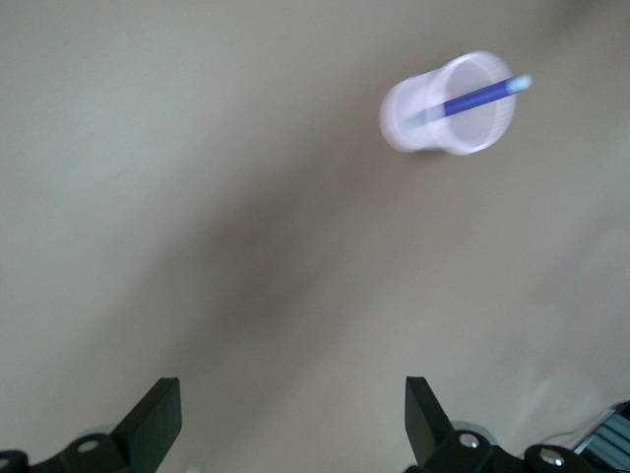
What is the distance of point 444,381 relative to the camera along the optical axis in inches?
21.91

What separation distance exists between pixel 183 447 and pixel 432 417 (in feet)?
1.34

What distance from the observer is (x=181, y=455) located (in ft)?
1.42

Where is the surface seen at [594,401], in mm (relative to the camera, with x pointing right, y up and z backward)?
(513, -299, -703)

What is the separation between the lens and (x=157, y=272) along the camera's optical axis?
0.39 meters

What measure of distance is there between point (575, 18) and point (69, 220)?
0.66 m

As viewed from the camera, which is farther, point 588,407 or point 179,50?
point 588,407

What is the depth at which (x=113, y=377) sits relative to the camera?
39.0 cm

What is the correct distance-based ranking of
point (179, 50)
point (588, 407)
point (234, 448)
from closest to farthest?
point (179, 50), point (234, 448), point (588, 407)

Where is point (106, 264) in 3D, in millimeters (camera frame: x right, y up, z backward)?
(-205, -23, -367)

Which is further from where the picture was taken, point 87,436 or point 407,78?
point 407,78

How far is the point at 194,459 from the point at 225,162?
34.2 cm

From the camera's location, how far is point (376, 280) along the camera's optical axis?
480 mm

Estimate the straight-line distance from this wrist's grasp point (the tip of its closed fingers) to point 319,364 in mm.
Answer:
324

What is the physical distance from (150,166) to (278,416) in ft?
1.07

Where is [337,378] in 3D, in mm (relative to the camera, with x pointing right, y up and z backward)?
(24, -177, -489)

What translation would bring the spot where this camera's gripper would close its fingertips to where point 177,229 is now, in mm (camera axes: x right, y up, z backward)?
(-131, 74, -220)

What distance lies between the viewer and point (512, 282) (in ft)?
1.86

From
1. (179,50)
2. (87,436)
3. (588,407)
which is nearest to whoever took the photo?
(87,436)

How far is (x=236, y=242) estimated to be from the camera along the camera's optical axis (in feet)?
1.34

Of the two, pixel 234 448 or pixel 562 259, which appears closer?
pixel 234 448

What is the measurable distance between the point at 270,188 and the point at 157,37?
173mm

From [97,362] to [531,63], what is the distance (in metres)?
0.63

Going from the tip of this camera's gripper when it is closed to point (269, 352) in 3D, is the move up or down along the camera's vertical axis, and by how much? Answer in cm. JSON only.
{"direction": "down", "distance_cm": 6.8}

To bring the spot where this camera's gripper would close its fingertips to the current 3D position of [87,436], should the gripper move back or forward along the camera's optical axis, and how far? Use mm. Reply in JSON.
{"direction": "back", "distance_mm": 58}

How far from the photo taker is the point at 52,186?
13.33 inches

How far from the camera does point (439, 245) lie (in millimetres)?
505
